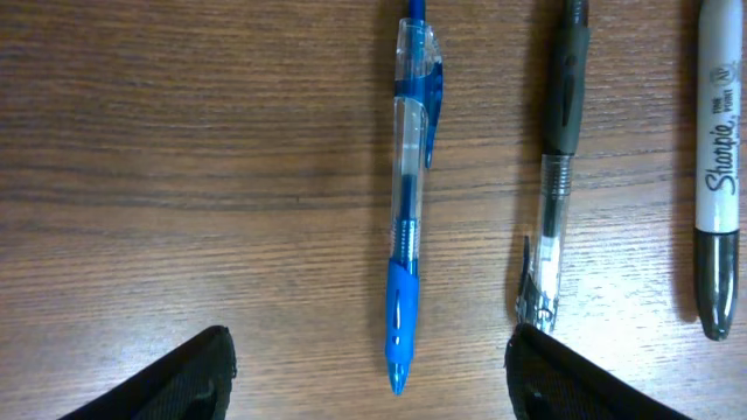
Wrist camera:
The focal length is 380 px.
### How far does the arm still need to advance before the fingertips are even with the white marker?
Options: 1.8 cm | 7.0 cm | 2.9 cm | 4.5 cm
7.0 cm

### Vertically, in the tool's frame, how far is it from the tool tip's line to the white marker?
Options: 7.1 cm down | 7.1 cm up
7.1 cm up

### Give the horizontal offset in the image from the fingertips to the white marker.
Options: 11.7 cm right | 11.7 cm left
11.7 cm right

